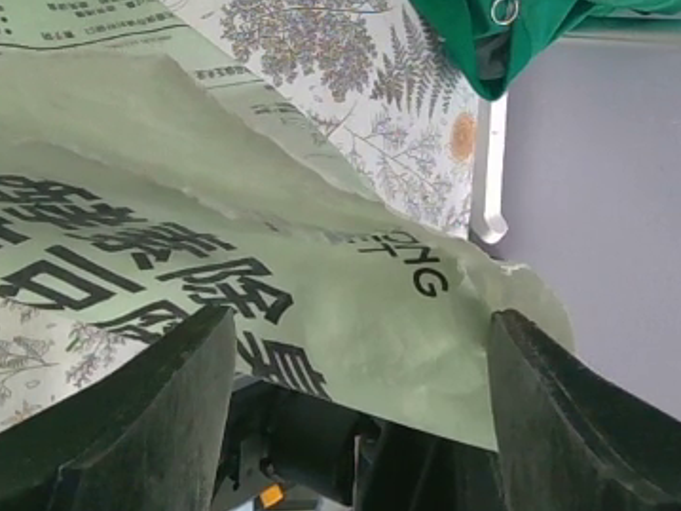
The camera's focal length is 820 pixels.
> Measure how far the spot at pixel (150,437) and the spot at pixel (528,426) are from each other. In millimetres, please. No need to be exact.
53
> Depth comparison between the spot at pixel (634,280) and the spot at pixel (399,337): which is farther?
spot at pixel (634,280)
> Find which of the spot at pixel (528,426) and the spot at pixel (499,371) lies farther from the camera.
spot at pixel (499,371)
> Camera distance of the spot at pixel (150,437) in millimetres? No need to be exact.
99
> How far is the spot at pixel (243,498) from where the picture was taken in millimetres? No need to be exact.
516
> Please estimate how far the spot at pixel (399,337) lies from the spot at pixel (516,259). In millimetres, please. No need to be exact.
615
> How far into the scene is the spot at pixel (516,259), counting from the camera in millimetres? No need to be exact.
763
